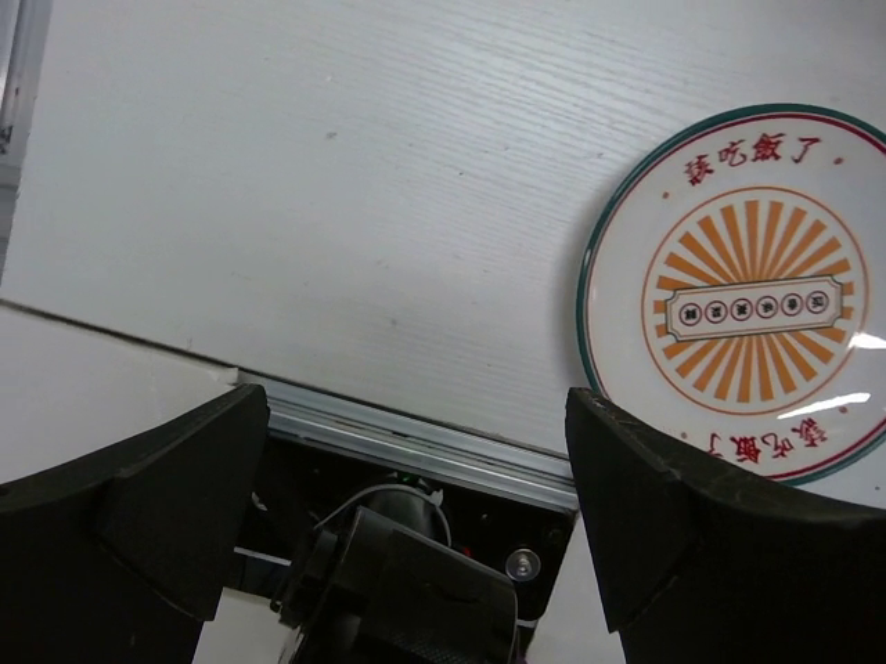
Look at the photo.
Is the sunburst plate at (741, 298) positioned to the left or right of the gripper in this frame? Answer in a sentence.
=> The answer is right.
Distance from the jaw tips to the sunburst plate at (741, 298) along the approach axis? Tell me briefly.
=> 4.9 inches from the fingertips.
